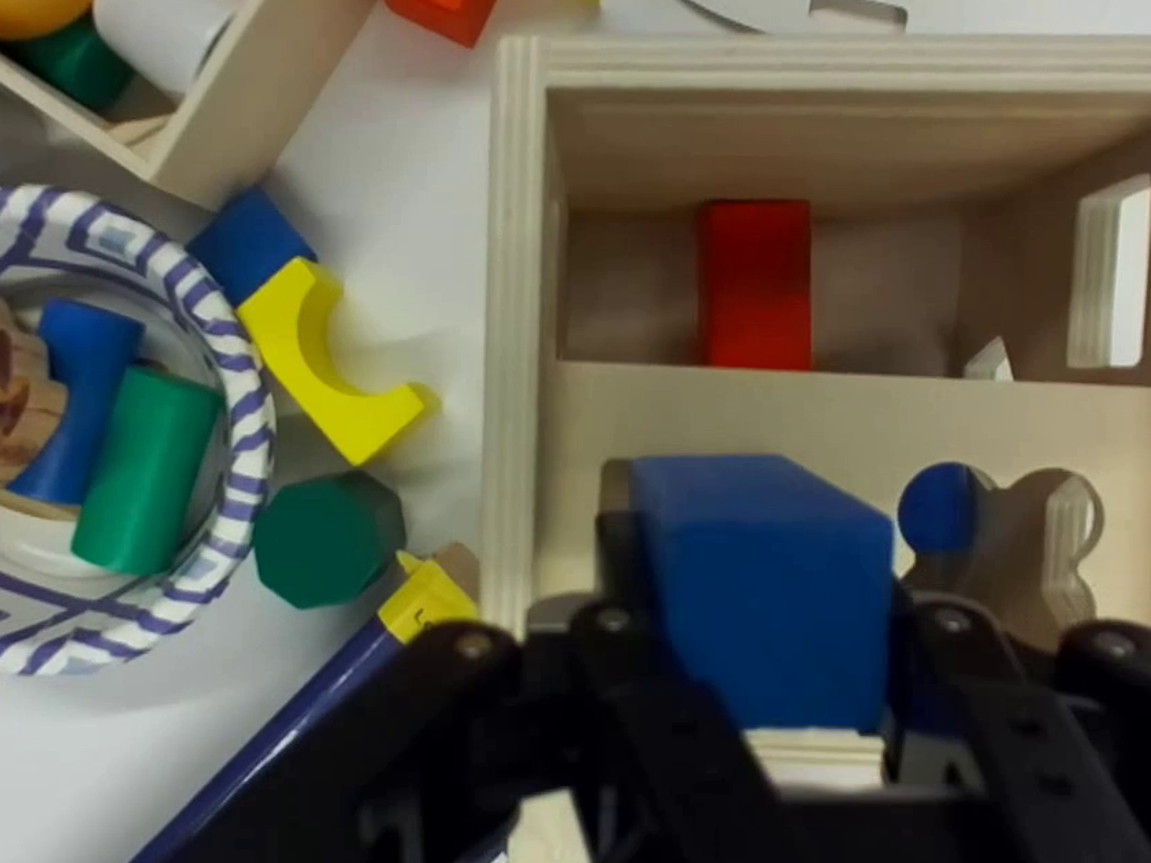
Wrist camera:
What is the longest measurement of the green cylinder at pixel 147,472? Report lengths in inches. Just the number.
2.4

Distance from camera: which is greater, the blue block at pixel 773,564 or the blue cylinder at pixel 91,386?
blue cylinder

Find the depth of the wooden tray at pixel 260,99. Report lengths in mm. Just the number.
286

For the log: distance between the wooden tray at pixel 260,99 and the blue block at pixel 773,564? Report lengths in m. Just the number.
0.223

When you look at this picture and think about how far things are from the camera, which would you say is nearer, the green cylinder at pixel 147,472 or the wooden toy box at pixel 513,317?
wooden toy box

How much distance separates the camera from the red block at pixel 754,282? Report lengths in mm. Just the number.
271

